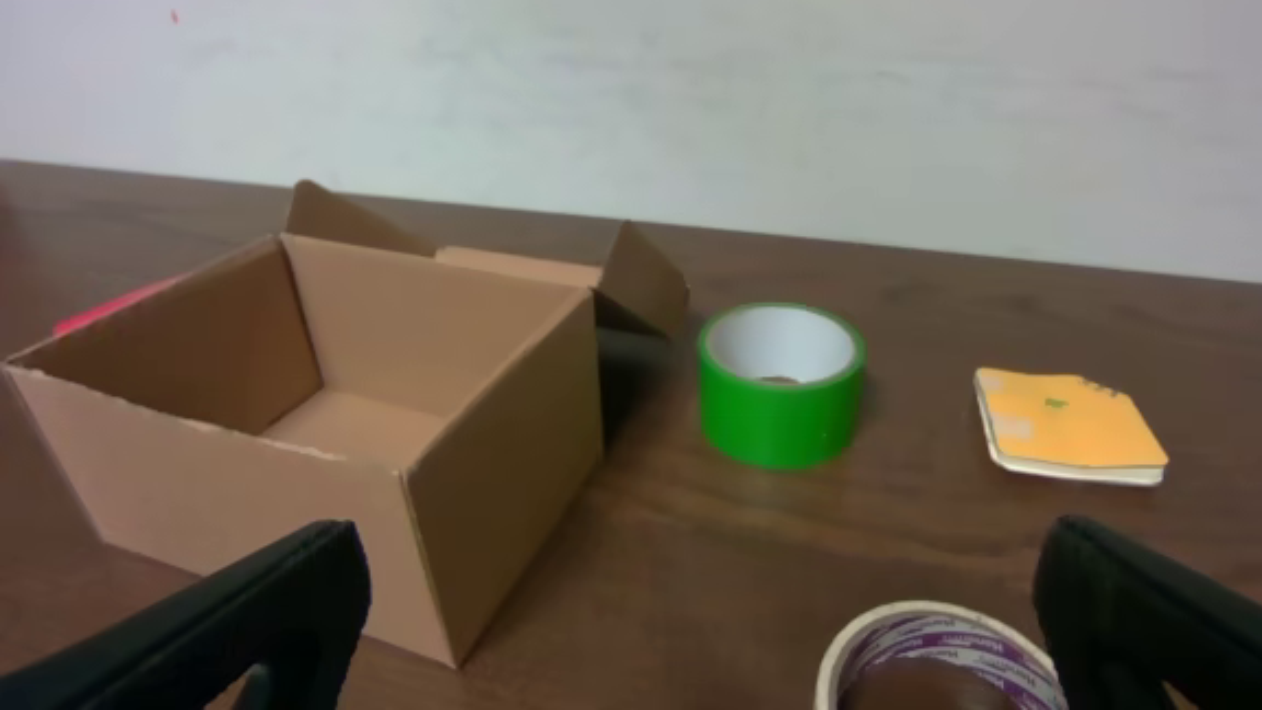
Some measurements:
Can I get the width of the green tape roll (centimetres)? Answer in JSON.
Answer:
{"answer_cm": 8.1}
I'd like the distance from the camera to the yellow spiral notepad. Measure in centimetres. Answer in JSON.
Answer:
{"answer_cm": 36.0}
